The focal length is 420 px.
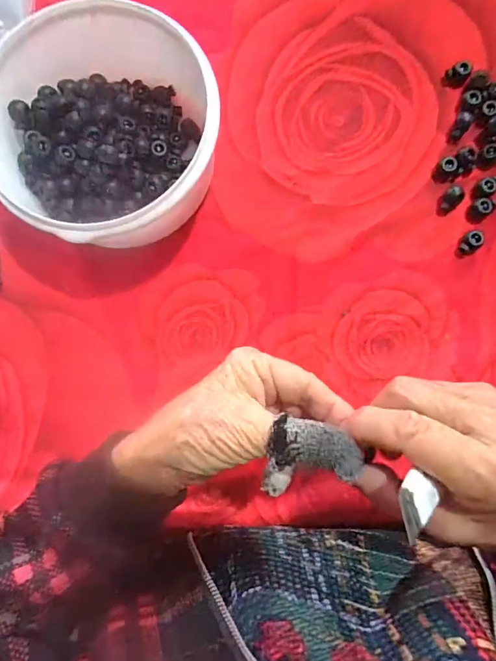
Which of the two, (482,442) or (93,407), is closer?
(482,442)

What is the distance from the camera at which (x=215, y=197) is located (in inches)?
13.52

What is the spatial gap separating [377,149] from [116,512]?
1.066 feet

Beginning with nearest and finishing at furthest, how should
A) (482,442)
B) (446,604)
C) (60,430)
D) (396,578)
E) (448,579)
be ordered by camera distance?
(482,442) < (446,604) < (448,579) < (396,578) < (60,430)

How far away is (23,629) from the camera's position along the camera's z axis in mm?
235

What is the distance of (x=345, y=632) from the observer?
0.710 ft

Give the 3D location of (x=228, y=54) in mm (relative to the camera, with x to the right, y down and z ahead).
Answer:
(-16, -231, 353)

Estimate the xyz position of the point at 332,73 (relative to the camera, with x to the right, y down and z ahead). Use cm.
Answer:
(7.0, -21.3, 35.0)

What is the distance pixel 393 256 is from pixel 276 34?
0.213 metres

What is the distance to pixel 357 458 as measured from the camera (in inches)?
8.10

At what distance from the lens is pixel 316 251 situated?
0.337 metres

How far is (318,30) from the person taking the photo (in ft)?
1.160

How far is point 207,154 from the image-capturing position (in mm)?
276

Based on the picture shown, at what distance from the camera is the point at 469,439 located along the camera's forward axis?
186 millimetres

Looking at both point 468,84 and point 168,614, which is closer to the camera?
point 168,614

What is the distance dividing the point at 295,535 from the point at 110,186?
281 mm

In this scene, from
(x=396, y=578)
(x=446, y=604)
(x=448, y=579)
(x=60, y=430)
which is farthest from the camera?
(x=60, y=430)

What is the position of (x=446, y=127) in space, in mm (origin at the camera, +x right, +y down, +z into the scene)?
(161, -164, 342)

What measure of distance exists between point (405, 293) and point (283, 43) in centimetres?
23.3

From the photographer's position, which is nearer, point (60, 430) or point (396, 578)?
point (396, 578)

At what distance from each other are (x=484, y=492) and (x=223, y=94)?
0.339 m

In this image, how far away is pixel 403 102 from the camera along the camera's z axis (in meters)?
0.347

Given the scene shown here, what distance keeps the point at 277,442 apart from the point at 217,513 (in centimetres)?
13.5
